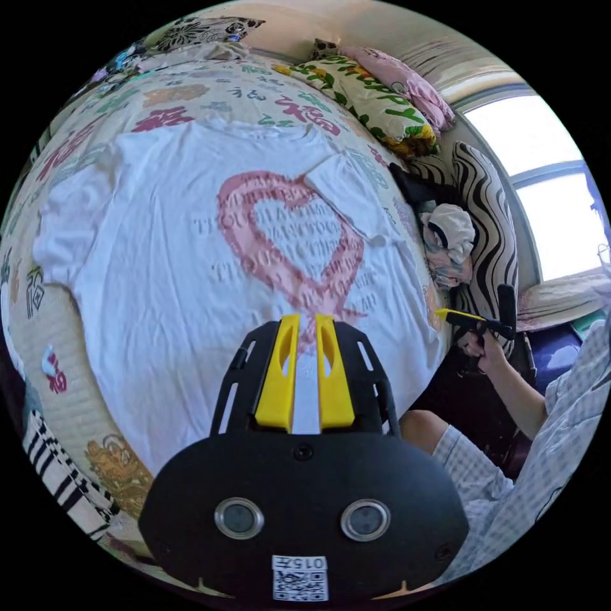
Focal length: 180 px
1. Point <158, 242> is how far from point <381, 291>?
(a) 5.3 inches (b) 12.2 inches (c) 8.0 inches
b
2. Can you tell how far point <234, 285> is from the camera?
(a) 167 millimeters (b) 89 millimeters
a
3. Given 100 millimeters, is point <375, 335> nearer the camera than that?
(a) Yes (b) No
b
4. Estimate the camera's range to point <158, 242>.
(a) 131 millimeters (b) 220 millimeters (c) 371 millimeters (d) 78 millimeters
a
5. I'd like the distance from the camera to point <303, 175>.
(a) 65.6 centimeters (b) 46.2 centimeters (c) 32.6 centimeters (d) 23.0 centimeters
d
